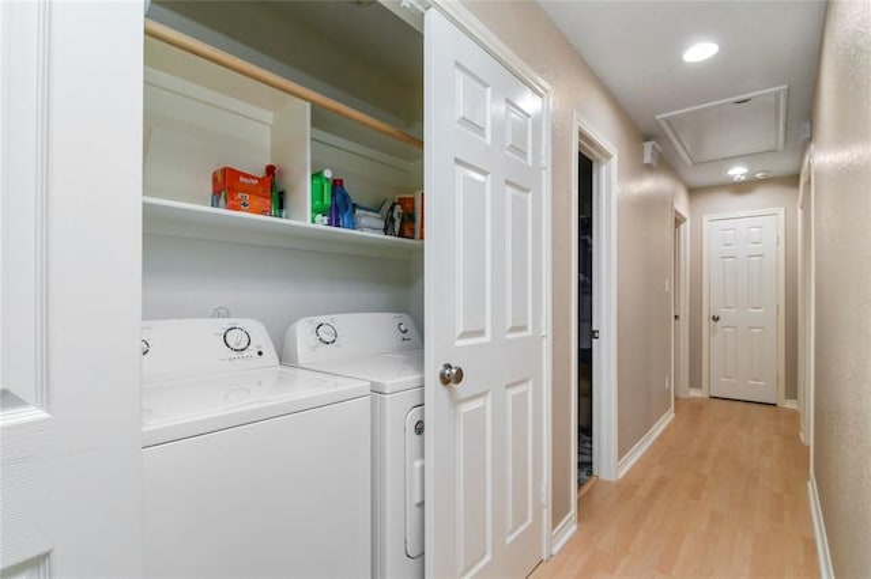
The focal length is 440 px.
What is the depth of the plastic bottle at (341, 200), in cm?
173.0
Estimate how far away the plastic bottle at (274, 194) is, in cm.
162.9
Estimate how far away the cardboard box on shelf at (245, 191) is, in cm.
147.9
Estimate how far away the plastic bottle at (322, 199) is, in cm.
168.2
